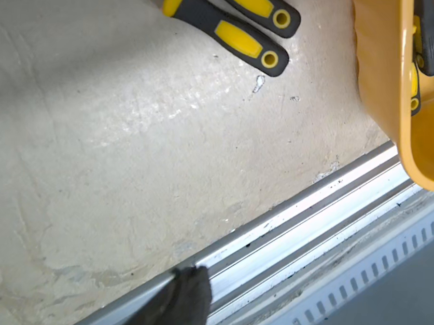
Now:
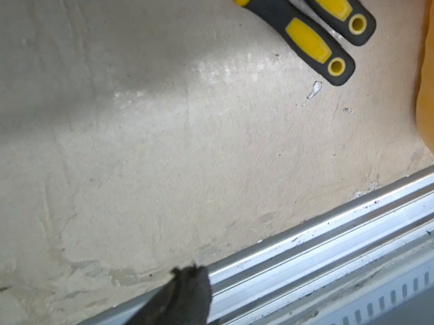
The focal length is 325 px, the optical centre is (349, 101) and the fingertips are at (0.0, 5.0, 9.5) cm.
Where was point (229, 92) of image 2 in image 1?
[177, 95]
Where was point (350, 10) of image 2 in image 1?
[272, 7]
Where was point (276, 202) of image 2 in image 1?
[241, 192]
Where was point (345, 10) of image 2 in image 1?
[267, 7]
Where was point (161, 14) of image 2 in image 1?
[99, 33]
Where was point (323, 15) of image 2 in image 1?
[248, 14]
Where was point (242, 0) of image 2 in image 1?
[170, 11]
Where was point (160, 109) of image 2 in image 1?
[113, 118]
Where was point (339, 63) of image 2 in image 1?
[271, 56]
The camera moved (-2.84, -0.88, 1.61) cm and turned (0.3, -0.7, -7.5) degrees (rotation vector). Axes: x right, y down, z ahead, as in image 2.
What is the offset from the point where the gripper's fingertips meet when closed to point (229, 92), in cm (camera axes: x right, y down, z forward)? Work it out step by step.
Match in image 1: (177, 95)
Lens distortion: small
Corrected for the turn = (177, 95) rotated by (-0.3, 0.7, 7.5) degrees = (184, 75)
Disparity in x = 184 - 229 = -45 px
Pixels from centre = 184 - 349 = -165 px
Depth = (focal length * move right - pixels from centre * move ahead) / disparity = (325 * (-2.84) - (-165) * 1.61) / (-45) = (-923 - (-265.65)) / (-45) = -657.35 / (-45) = 14.6 cm
Right of the camera = (x - centre x) * depth / focal length = (229 - 349) * 14.6 / 325 = -5.4 cm
Down from the camera = (y - centre y) * depth / focal length = (92 - 101) * 14.6 / 325 = -0.4 cm
Offset = (right, down, depth) - fingertips = (-5.4, -0.4, 14.6) - (0.0, 5.0, 9.5) = (-5.4, -5.4, 5.1) cm
Between the fingers? no
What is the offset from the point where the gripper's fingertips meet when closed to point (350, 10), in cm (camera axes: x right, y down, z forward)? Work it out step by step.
Match in image 1: (272, 7)
Lens distortion: small
Corrected for the turn = (272, 7) rotated by (-0.3, 0.7, 7.5) degrees = (289, 0)
Disparity in x = 289 - 350 = -61 px
Pixels from centre = 289 - 349 = -60 px
Depth = (focal length * move right - pixels from centre * move ahead) / disparity = (325 * (-2.84) - (-60) * 1.61) / (-61) = (-923 - (-96.6)) / (-61) = -826.4 / (-61) = 13.5 cm
Right of the camera ≈ 0.1 cm
Down from the camera ≈ -3.6 cm
Offset = (right, down, depth) - fingertips = (0.1, -3.6, 13.5) - (0.0, 5.0, 9.5) = (0.1, -8.6, 4.0) cm
Between the fingers? no
